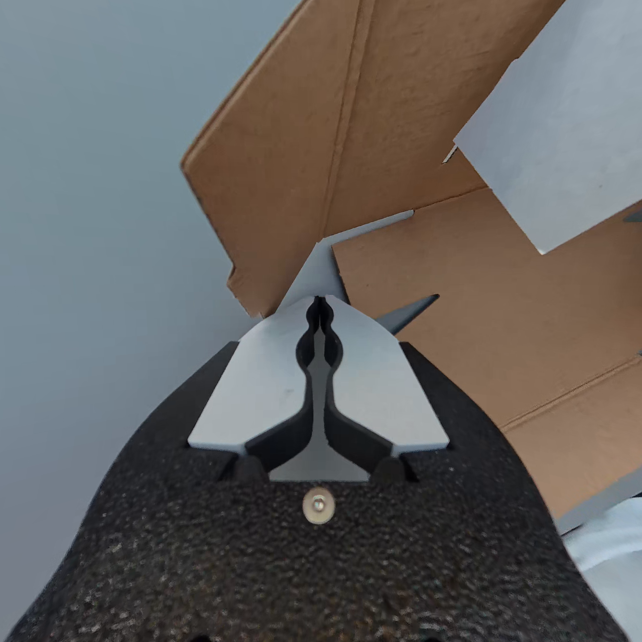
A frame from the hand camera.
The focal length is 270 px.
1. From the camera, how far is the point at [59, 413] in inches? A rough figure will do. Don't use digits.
five inches
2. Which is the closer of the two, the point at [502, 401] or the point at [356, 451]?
the point at [356, 451]
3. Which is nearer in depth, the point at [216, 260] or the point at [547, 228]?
the point at [547, 228]
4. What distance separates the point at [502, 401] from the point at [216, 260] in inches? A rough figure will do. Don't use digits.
eight inches
